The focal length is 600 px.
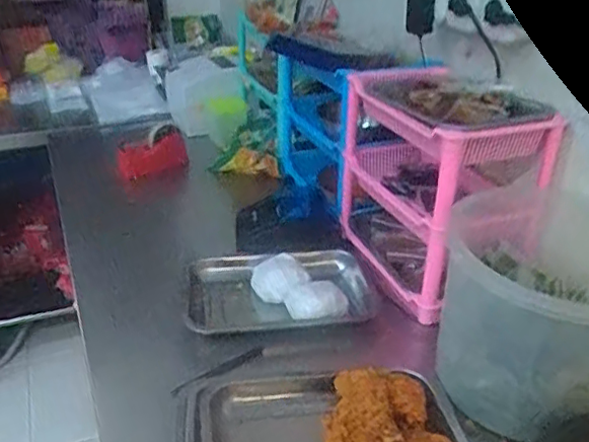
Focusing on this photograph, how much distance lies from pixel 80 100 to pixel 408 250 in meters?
1.18

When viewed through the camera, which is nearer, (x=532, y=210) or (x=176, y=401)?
(x=176, y=401)

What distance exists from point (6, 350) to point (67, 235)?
53.8 centimetres

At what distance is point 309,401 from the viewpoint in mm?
777

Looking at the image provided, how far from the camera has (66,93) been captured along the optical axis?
1.72 meters

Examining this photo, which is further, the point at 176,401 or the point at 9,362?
the point at 9,362

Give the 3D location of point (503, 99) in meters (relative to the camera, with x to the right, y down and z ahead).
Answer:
(0.318, -0.184, 0.913)

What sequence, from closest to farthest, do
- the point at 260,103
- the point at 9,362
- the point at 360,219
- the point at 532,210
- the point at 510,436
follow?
the point at 510,436
the point at 532,210
the point at 360,219
the point at 260,103
the point at 9,362

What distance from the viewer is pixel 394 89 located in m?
1.02

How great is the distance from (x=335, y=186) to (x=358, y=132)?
0.407 feet

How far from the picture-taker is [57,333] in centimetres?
196.0

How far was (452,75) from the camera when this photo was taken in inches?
39.30

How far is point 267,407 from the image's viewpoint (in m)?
0.77

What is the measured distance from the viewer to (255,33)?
1709 millimetres

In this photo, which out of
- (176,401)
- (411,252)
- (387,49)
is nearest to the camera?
(176,401)

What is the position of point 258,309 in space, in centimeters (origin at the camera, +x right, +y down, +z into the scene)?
(-6.0, 14.6, 98.9)

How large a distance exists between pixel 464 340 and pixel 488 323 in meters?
0.04

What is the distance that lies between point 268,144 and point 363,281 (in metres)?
0.52

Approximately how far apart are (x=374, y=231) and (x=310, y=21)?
2.317 ft

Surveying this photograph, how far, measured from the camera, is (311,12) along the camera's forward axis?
151.9 cm

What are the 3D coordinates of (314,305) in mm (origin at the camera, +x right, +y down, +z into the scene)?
(32, 132, 936)

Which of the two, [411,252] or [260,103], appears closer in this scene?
[411,252]

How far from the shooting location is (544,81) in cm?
87.0
